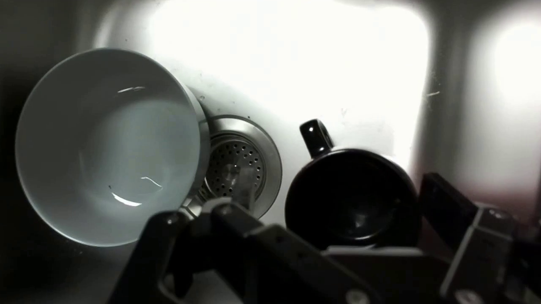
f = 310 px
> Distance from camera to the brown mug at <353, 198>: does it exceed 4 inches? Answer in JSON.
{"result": true}
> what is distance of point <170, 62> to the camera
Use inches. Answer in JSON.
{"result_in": 13.5}
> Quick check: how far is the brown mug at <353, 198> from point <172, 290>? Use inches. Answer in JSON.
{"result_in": 5.9}
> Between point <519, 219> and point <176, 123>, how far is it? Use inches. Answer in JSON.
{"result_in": 13.5}
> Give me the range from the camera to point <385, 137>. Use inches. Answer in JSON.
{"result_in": 11.9}
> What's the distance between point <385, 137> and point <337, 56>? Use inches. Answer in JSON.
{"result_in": 3.7}
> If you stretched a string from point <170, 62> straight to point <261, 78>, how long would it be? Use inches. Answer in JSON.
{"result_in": 4.1}
